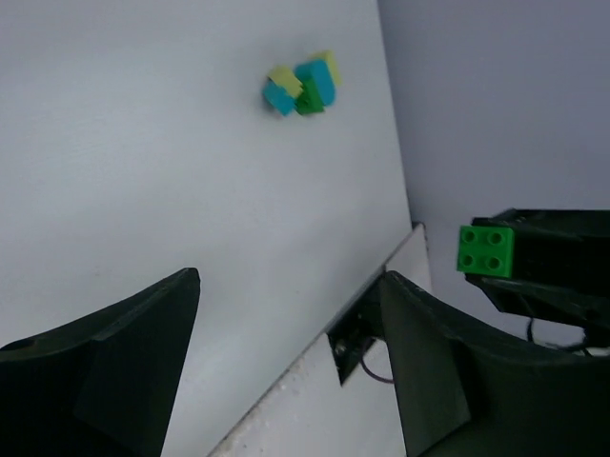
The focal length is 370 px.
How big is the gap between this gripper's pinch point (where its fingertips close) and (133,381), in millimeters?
70

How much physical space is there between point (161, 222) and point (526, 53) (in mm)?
614

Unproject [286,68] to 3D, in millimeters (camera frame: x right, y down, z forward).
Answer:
(-18, -203, 451)

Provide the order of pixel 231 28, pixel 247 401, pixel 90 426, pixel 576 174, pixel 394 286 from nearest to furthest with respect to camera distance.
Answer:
pixel 90 426, pixel 394 286, pixel 231 28, pixel 247 401, pixel 576 174

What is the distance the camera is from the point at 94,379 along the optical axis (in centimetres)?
7.6

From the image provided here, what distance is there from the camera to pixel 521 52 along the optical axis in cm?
59.4

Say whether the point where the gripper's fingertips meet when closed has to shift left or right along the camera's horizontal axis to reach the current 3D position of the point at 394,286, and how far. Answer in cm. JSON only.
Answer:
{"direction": "right", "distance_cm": 3.7}

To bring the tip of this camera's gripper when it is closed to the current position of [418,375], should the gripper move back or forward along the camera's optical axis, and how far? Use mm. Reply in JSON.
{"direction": "back", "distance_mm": 50}

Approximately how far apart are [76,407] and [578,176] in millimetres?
769

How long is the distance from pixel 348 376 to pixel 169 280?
595mm

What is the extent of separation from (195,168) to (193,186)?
0.060 ft

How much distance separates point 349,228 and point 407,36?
38.2 centimetres

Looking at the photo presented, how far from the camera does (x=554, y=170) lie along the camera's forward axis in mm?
644

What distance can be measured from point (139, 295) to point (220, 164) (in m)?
0.32

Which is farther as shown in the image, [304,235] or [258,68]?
[304,235]

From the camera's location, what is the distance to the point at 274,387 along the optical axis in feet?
1.70

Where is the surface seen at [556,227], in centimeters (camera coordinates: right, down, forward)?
(17.0, -0.5, 24.6)

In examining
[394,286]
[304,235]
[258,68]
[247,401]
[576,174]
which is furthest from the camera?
[576,174]

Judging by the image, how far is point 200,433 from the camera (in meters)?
0.43

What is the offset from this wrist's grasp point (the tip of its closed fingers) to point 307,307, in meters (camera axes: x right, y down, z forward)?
(0.015, 0.092, 0.406)

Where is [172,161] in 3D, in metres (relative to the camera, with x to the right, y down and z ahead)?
(-0.129, -0.073, 0.371)

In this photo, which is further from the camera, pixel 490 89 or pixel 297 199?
pixel 490 89

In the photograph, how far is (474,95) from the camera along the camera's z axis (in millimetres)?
666

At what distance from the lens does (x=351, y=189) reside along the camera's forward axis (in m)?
0.62

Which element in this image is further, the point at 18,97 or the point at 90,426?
the point at 18,97

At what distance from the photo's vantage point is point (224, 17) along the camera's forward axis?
0.40 meters

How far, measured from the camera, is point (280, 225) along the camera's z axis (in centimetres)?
49.7
